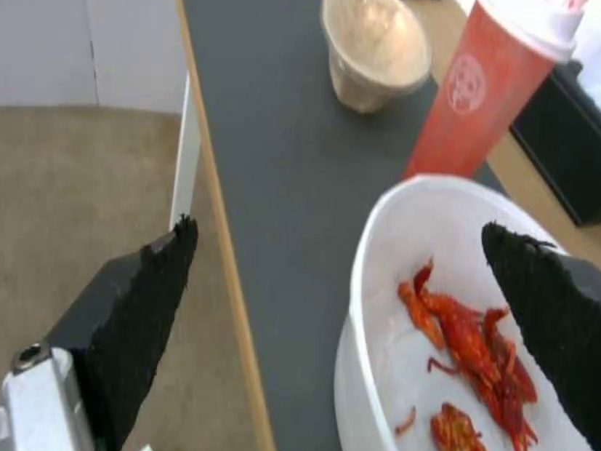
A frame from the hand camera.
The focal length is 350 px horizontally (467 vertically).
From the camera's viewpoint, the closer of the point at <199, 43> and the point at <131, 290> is the point at <131, 290>.
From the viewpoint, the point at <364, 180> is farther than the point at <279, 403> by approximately 14.2 cm.
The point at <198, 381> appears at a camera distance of 91.8 cm.
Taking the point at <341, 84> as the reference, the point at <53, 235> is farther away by 63.8 cm.
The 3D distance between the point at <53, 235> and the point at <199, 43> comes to 90.1 cm.
